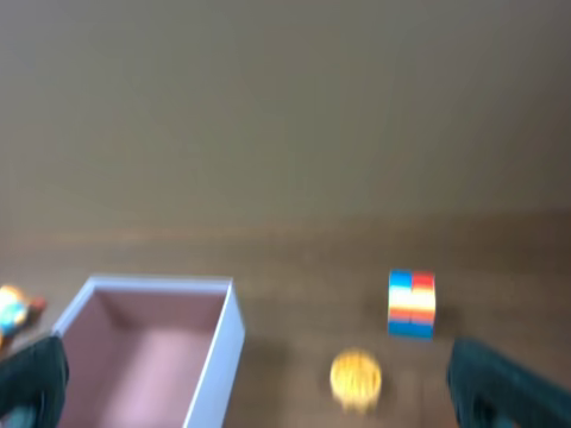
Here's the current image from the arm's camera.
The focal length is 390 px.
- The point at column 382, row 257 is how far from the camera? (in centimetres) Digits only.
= 59.6
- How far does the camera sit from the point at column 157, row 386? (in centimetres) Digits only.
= 44.3
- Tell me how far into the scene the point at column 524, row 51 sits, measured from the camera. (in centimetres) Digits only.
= 49.3
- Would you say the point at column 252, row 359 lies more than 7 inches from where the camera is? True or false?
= true
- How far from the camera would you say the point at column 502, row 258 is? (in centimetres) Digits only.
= 56.5
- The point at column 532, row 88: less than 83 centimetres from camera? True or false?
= true
